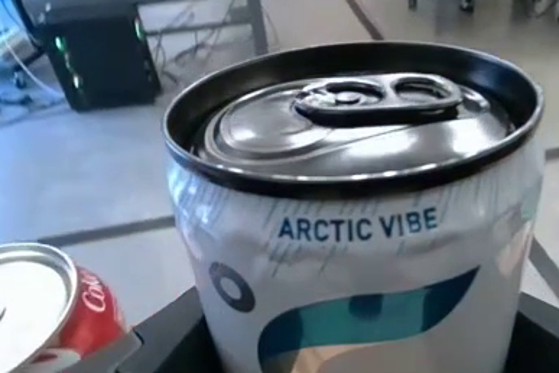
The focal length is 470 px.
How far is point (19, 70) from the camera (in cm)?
301.6
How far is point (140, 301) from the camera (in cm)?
158.8
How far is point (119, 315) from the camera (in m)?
0.15
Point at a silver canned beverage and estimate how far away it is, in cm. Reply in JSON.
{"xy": [354, 181], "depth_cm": 5.6}
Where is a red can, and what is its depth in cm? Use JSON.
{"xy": [12, 314], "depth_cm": 13.0}
